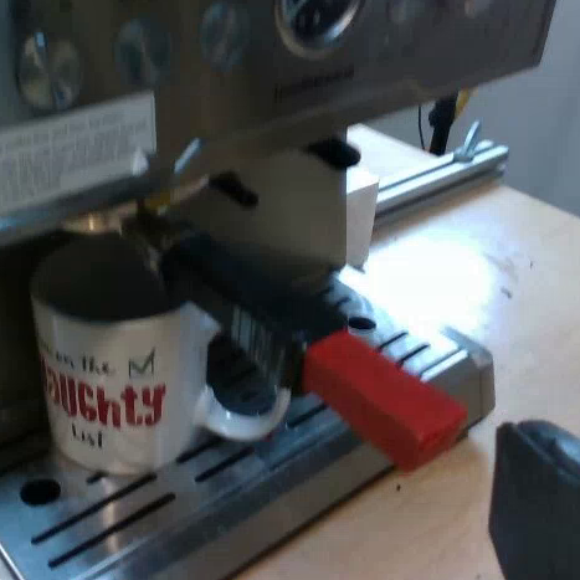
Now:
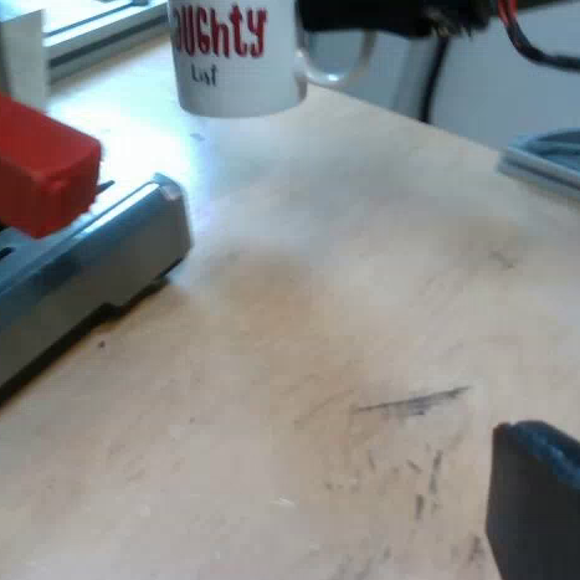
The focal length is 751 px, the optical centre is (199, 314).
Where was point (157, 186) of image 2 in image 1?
[467, 354]
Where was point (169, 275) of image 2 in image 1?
[469, 430]
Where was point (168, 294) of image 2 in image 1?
[465, 447]
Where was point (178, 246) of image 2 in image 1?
[480, 407]
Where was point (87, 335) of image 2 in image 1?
[387, 476]
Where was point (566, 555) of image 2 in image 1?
on the gripper
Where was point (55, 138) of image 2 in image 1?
[426, 403]
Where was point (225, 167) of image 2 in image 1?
[531, 325]
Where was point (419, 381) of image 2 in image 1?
out of view
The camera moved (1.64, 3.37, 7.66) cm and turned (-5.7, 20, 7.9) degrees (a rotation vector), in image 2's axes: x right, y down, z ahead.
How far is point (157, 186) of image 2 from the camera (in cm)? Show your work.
Same point in image 1: (467, 354)
Lens distortion: small
Without the rotation = (467, 354) rotated by (5.7, -20, -7.9) degrees = (193, 261)
Disparity in y = 261 − 186 = 75 px
Pixels from centre = 261 − 314 = -53 px
Depth = (focal length × move down − pixels from centre × move ahead) ÷ disparity = (751 × 3.37 − (-53) × 7.66) ÷ 75 = (2530.87 − (-405.98)) ÷ 75 = 2936.85 ÷ 75 = 39.2 cm
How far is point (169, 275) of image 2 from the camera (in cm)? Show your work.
Same point in image 1: (469, 430)
Lens distortion: small
Without the rotation = (469, 430) rotated by (5.7, -20, -7.9) degrees = (203, 331)
Disparity in y = 331 − 275 = 56 px
Pixels from centre = 331 − 314 = 17 px
Depth = (focal length × move down − pixels from centre × move ahead) ÷ disparity = (751 × 3.37 − 17 × 7.66) ÷ 56 = (2530.87 − 130.22) ÷ 56 = 2400.65 ÷ 56 = 42.9 cm
